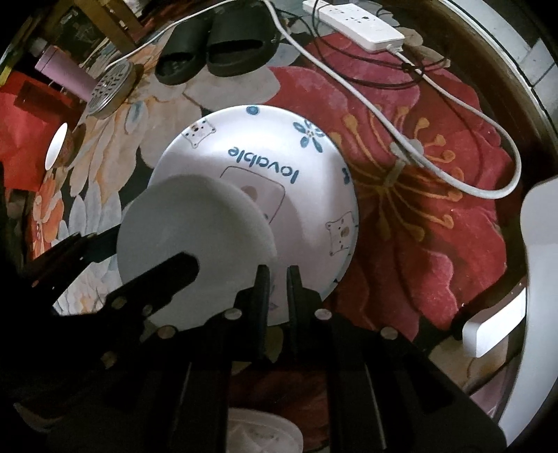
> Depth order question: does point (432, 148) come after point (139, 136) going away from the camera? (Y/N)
N
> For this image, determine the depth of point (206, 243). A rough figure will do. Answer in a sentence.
I'd estimate 15 cm.
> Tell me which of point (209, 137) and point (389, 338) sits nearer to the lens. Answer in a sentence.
That's point (389, 338).
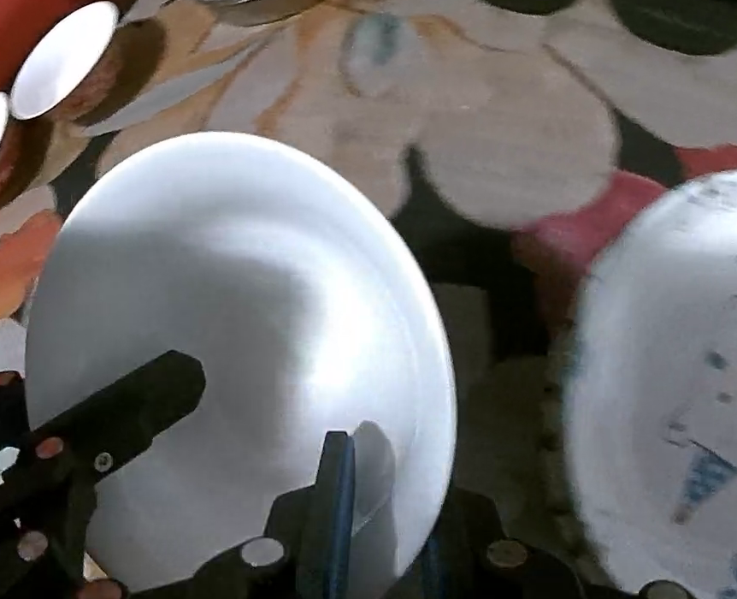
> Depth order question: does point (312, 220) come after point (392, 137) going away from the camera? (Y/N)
N
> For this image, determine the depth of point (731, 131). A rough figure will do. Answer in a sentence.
I'd estimate 23 cm.
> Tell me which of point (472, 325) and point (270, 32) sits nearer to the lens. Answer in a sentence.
That's point (472, 325).
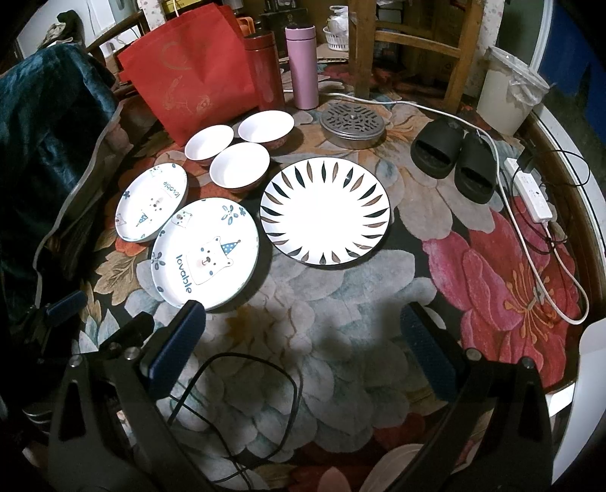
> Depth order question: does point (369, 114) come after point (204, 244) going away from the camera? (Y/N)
Y
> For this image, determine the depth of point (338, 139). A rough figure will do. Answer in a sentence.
I'd estimate 43 cm.
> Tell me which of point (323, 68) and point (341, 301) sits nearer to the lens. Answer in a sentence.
That's point (341, 301).
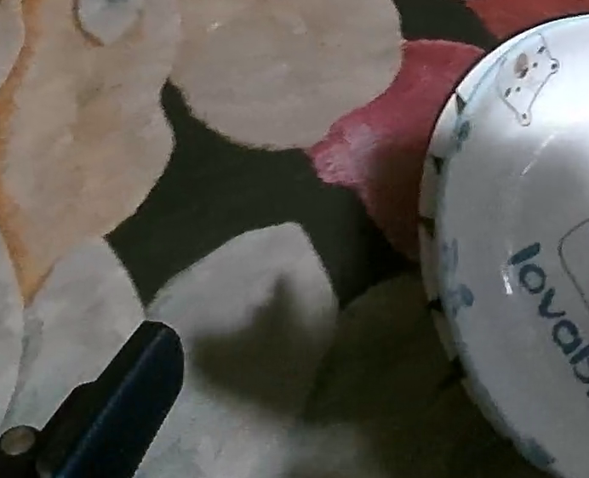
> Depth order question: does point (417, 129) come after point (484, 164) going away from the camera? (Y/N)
Y
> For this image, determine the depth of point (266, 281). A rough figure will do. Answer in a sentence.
I'd estimate 20 cm.
